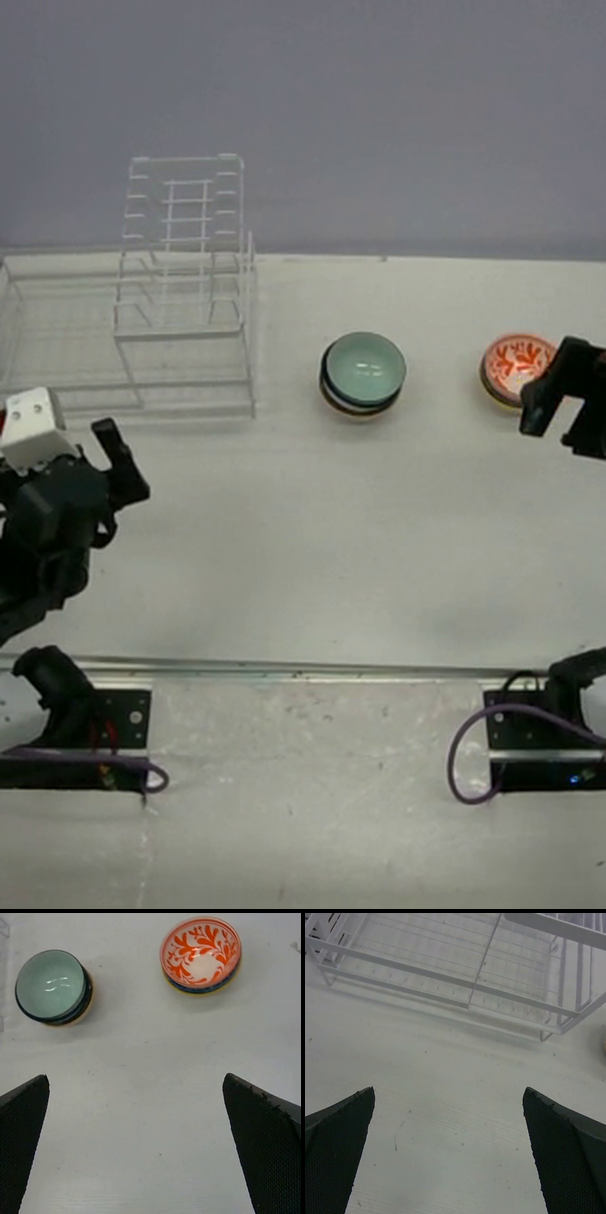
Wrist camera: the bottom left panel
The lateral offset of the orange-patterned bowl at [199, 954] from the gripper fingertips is ten centimetres to the right.
